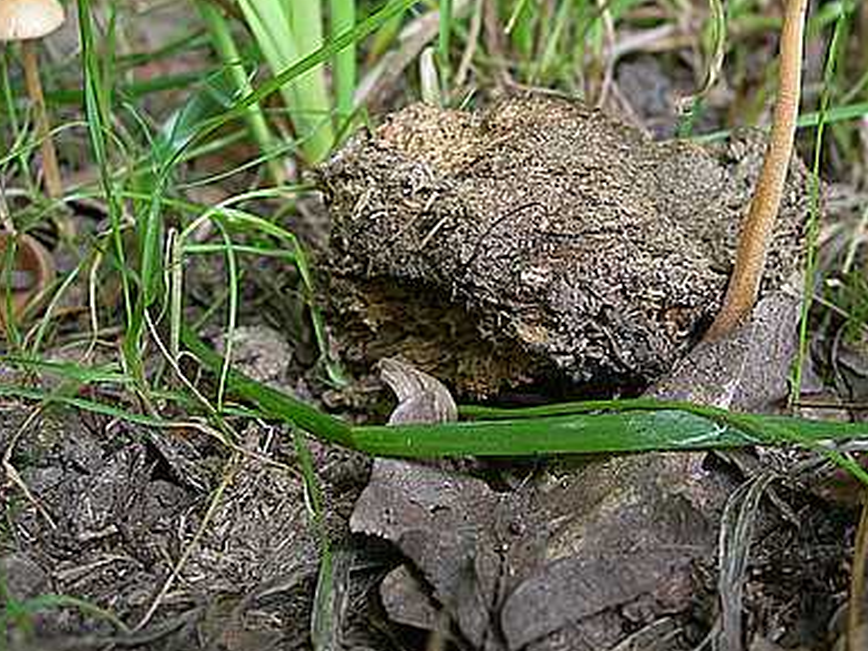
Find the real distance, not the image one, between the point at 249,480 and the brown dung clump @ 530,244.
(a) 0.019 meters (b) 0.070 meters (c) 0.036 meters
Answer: b
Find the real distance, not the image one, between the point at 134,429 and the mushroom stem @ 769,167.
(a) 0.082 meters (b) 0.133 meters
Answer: b
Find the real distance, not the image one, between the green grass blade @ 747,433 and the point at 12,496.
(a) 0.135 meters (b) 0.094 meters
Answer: a
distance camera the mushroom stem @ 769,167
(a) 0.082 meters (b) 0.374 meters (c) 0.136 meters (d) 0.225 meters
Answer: b
